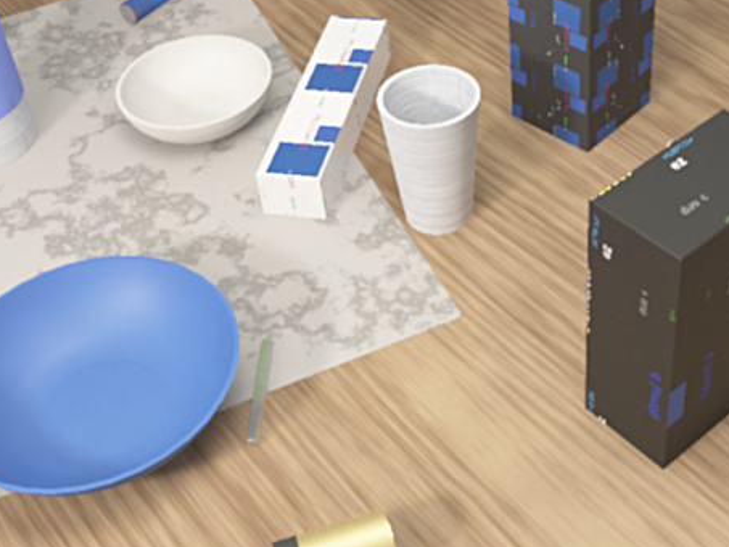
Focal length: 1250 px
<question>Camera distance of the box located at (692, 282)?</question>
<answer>Roughly 603 mm from the viewpoint.</answer>
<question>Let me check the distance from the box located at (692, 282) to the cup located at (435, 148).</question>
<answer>That's roughly 235 mm.</answer>
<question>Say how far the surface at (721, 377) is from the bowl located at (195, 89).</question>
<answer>About 499 mm.</answer>
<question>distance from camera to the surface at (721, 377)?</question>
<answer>Estimated at 686 mm.</answer>
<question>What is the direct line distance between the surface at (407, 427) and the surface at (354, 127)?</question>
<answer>They're about 272 mm apart.</answer>
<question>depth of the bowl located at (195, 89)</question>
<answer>It's about 996 mm away.</answer>
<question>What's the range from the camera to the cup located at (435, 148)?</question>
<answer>Its depth is about 790 mm.</answer>
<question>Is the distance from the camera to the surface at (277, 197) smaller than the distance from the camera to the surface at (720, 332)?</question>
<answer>No.</answer>
